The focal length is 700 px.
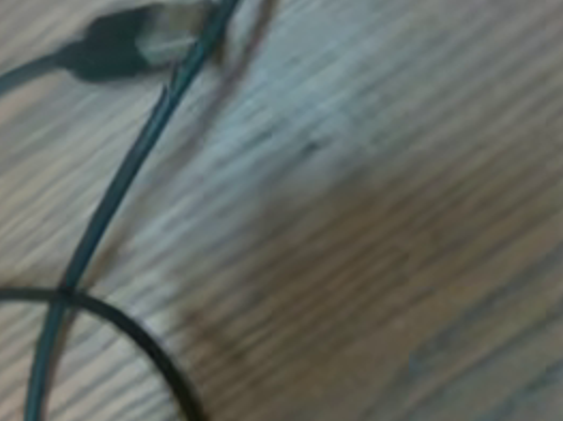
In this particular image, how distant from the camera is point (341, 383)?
148 millimetres

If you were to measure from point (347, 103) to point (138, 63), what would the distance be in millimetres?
46

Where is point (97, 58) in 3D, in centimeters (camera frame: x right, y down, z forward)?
(-4.0, -3.3, 15.1)

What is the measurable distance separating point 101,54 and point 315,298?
2.74 inches

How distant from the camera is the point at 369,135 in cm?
14.6

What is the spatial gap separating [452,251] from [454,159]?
0.75 inches

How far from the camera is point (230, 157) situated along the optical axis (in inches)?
5.87

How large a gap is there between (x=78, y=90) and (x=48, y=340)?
5.6 centimetres

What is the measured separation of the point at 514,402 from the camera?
14.5 cm

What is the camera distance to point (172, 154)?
0.150 m

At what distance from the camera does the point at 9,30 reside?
153 millimetres

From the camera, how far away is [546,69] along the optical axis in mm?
142

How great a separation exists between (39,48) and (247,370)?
0.084 metres

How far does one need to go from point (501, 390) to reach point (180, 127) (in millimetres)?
88

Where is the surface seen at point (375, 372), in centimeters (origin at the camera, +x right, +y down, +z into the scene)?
(2.0, 3.5, 14.8)

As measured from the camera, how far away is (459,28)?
14.3 centimetres

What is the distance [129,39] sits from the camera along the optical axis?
150 millimetres

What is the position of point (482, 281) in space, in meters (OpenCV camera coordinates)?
(0.042, 0.015, 0.145)
